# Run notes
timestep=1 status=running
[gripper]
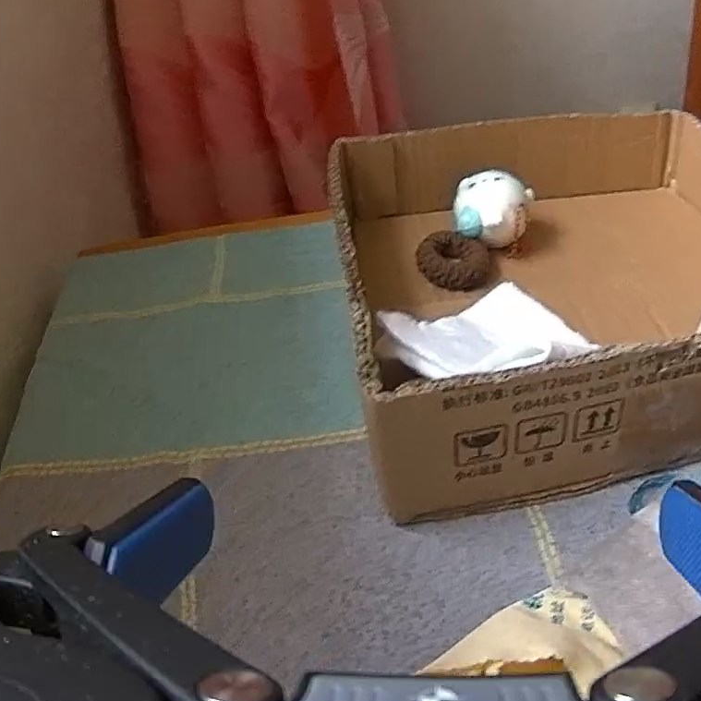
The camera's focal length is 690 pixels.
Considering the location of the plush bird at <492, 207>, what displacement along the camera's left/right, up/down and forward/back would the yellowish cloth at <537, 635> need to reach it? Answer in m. left: 0.001, then up: 0.173, then forward: 0.181
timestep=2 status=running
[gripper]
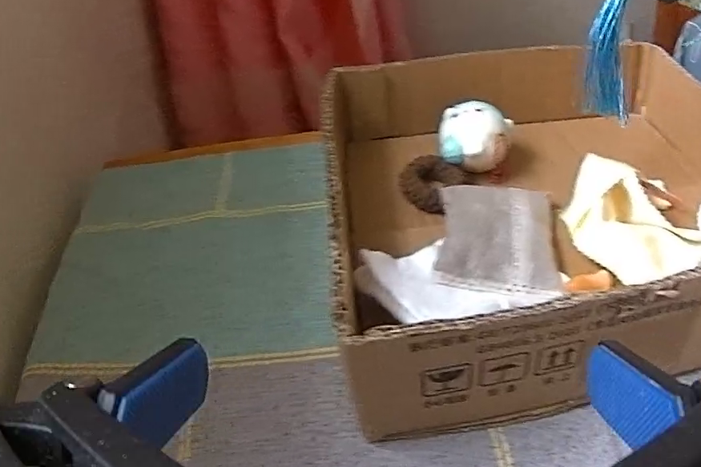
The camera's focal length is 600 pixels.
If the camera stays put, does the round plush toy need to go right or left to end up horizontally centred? left
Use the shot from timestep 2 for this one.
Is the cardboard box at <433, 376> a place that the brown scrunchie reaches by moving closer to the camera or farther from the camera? closer
